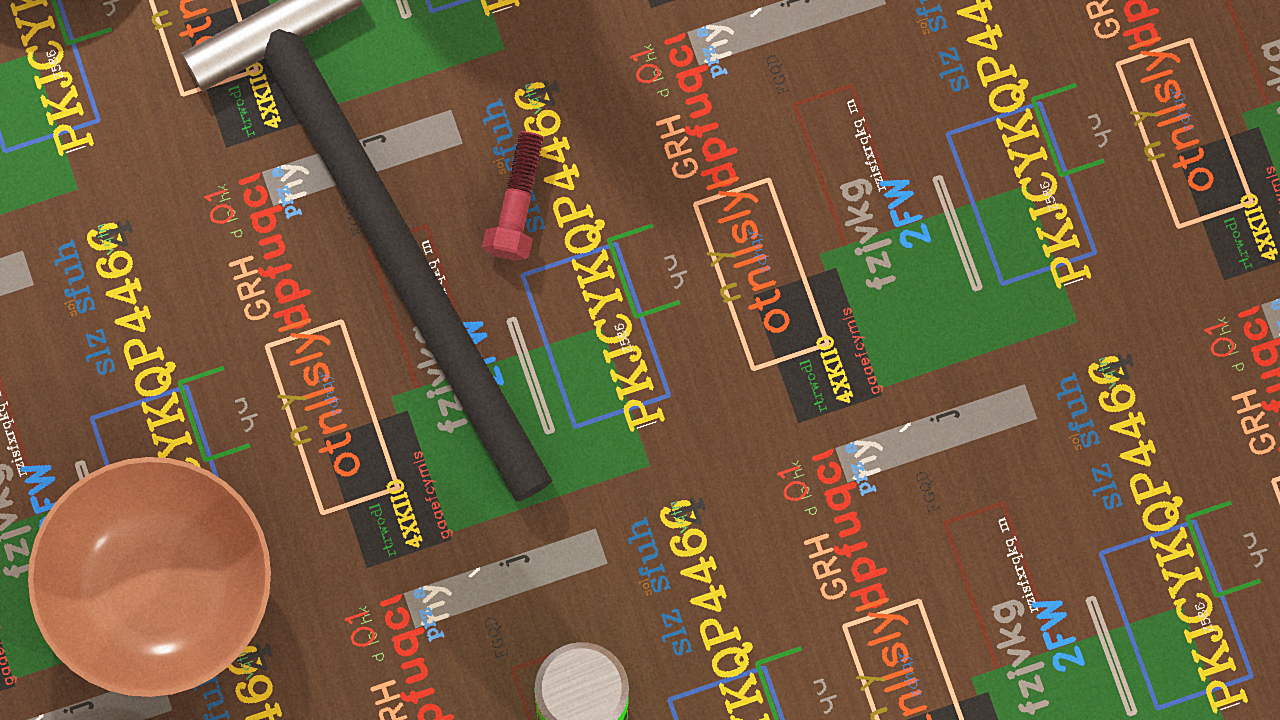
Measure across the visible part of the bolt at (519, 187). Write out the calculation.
Actual size: about 8.0 cm
Edge pixels: (504, 258), (532, 132)
Size in the image = sqrt((532 - 504)^2 + (258 - 132)^2) = 129 px
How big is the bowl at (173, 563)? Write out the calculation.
Actual size: about 14.0 cm
Edge pixels: (41, 630), (257, 522)
Size in the image = sqrt((257 - 41)^2 + (630 - 522)^2) = 241 px
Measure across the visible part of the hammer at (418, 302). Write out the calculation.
Actual size: about 33.7 cm
Edge pixels: (261, 10), (524, 498)
Size in the image = sqrt((524 - 261)^2 + (498 - 10)^2) = 554 px
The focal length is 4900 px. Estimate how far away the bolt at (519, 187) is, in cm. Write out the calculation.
Depth = focal length * actual size / size in the image = 4900 * 8.0 / 129 = 303.9 cm
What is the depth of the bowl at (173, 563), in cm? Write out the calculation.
Depth = focal length * actual size / size in the image = 4900 * 14.0 / 241 = 284.6 cm
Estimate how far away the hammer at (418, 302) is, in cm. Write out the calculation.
Depth = focal length * actual size / size in the image = 4900 * 33.7 / 554 = 298.1 cm
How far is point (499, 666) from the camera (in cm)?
289.3
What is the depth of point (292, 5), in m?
2.946
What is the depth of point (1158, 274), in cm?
294.4
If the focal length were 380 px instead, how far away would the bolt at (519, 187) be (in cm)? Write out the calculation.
Depth = focal length * actual size / size in the image = 380 * 8.0 / 129 = 23.6 cm
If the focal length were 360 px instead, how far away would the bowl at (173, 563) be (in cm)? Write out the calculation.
Depth = focal length * actual size / size in the image = 360 * 14.0 / 241 = 20.9 cm
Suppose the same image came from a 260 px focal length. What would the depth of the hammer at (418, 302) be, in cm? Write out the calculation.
Depth = focal length * actual size / size in the image = 260 * 33.7 / 554 = 15.8 cm
